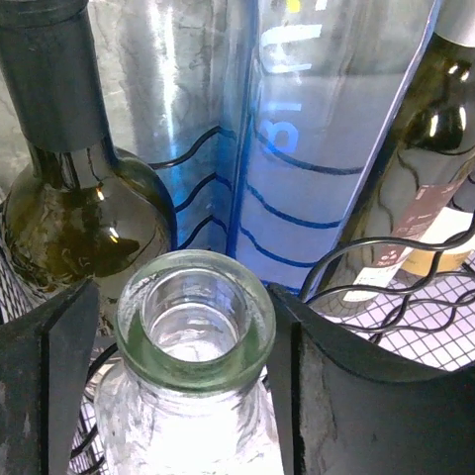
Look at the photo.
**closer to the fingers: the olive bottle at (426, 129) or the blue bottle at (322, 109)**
The blue bottle

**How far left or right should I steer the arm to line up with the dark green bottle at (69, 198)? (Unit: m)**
0.039 m to the left

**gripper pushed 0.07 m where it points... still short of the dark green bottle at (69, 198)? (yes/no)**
No

